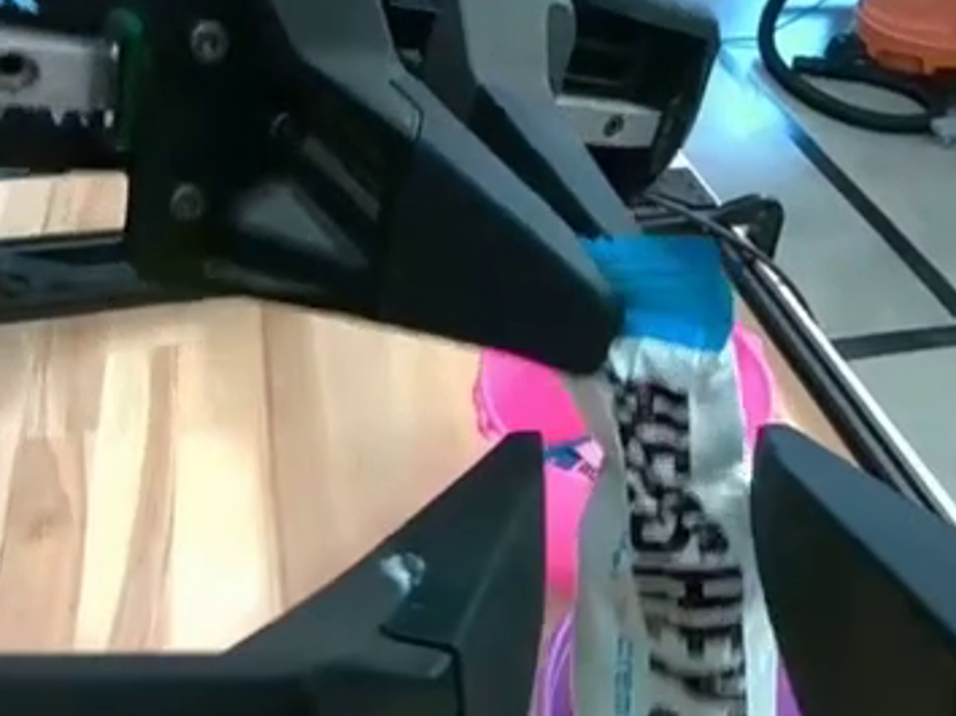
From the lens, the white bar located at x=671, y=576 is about 0.111 m away.
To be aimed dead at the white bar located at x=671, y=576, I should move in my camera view down.
